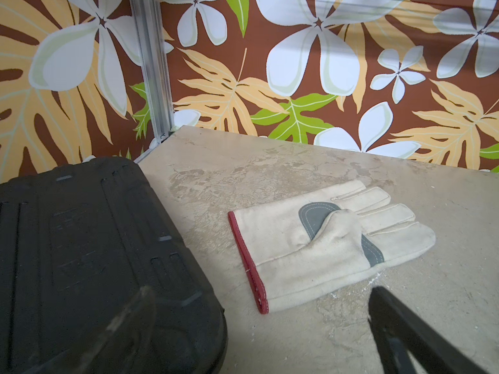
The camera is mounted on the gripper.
left or right from the gripper to the black case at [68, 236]	left
lens-to-black case distance	6.6 inches
the white glove sideways correction	right 2.7 inches
the white glove distance along gripper axis	5.3 inches
